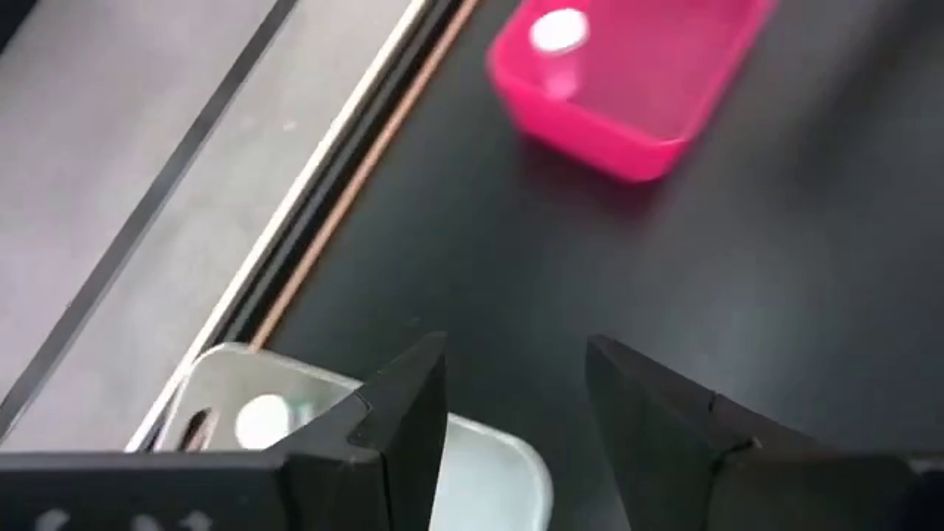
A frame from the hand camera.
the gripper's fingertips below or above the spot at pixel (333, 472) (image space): Above
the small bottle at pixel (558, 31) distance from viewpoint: 11.1 inches
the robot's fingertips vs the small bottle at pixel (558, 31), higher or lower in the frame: Lower
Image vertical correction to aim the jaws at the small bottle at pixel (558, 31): Up
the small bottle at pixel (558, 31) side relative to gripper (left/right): Right
